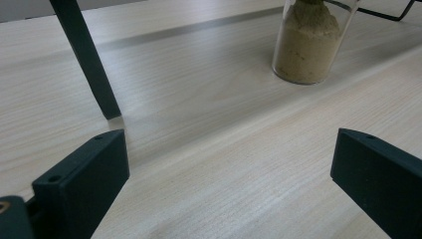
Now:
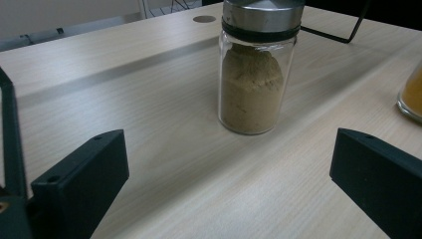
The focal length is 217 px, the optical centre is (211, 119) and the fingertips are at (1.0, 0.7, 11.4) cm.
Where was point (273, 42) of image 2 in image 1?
out of view
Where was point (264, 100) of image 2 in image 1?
[323, 47]
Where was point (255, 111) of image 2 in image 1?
[312, 58]
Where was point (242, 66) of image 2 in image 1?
[303, 19]
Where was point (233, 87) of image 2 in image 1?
[296, 34]
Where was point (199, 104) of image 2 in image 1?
[254, 59]
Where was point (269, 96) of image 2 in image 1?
[328, 43]
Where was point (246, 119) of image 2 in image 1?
[302, 67]
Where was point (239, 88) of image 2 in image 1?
[302, 34]
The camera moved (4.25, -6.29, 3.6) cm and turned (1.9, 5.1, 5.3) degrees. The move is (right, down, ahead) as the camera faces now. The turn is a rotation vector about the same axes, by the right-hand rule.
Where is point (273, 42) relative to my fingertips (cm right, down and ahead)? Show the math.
Match in image 1: out of view, so can't triangulate
Estimated depth ≈ 18.8 cm
Right of the camera = (x - centre x) × depth / focal length = (273 - 211) × 18.8 / 217 = 5.4 cm
Down from the camera = (y - centre y) × depth / focal length = (42 - 119) × 18.8 / 217 = -6.7 cm
From the fingertips = (right, down, depth) - fingertips = (5.4, -6.7, 18.8) - (1.0, 0.7, 11.4) = (4.4, -7.4, 7.4) cm
Is that point where the fingertips would close? no
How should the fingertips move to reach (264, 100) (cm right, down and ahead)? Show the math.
Match in image 1: (323, 47)
Lens distortion: small
Corrected for the turn = (323, 47) rotated by (-1.9, -5.1, -5.3) degrees = (292, 49)
Parallax in y = 49 - 100 = -51 px
Pixels from centre = 49 - 119 = -70 px
Depth = (focal length × move down - pixels from centre × move ahead) / parallax = (217 × (-6.29) - (-70) × 3.6) / (-51) = (-1364.93 - (-252)) / (-51) = -1112.93 / (-51) = 21.8 cm
Right of the camera = (x - centre x) × depth / focal length = (264 - 211) × 21.8 / 217 = 5.3 cm
Down from the camera = (y - centre y) × depth / focal length = (100 - 119) × 21.8 / 217 = -1.9 cm
From the fingertips = (right, down, depth) - fingertips = (5.3, -1.9, 21.8) - (1.0, 0.7, 11.4) = (4.3, -2.6, 10.4) cm
Is that point where the fingertips would close? no
